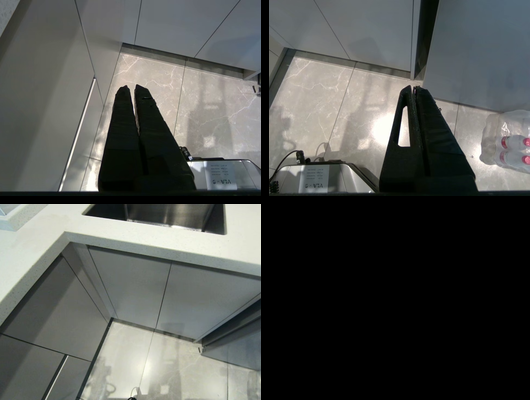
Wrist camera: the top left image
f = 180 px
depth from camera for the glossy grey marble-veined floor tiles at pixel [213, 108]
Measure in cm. Around 90.0 centimetres.
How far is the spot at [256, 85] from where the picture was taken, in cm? Depth: 95.3 centimetres.
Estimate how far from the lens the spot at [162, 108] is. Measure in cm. I'd estimate 87.9 centimetres.
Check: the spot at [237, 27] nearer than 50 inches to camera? Yes
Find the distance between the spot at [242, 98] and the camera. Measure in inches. That's 36.4 inches.
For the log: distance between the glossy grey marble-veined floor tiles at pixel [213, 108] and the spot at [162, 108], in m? That's roughly 0.249 metres.
